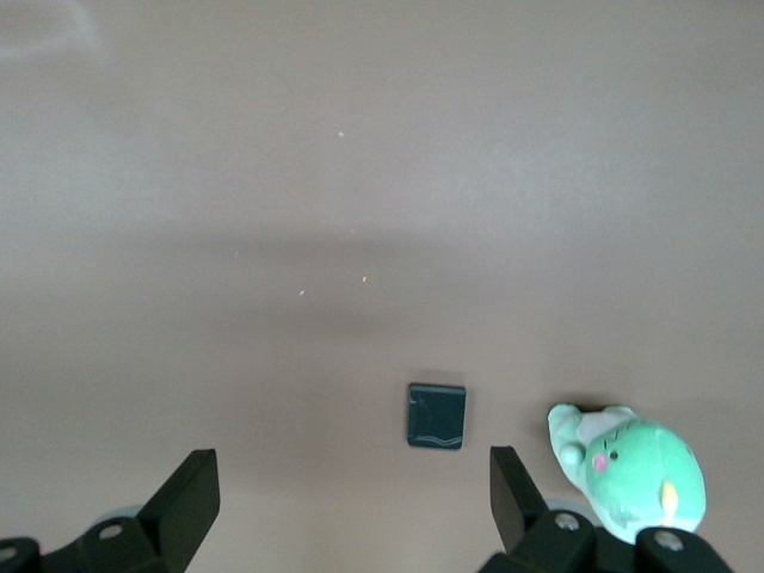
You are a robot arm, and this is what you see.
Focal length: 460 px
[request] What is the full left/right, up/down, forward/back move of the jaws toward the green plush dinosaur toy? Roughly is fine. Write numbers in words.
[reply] Right twenty-four centimetres / down fourteen centimetres / forward twenty-four centimetres.
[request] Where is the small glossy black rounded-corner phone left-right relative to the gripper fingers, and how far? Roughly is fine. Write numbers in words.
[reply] Right eight centimetres.
